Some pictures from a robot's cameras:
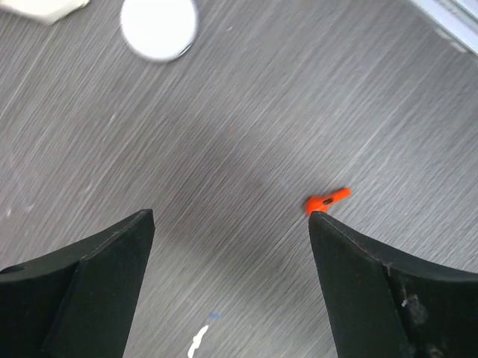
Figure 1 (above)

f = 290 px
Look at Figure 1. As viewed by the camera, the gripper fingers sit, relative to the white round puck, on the right.
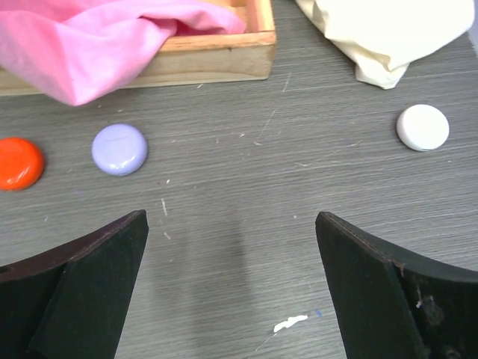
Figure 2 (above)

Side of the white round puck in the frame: right.
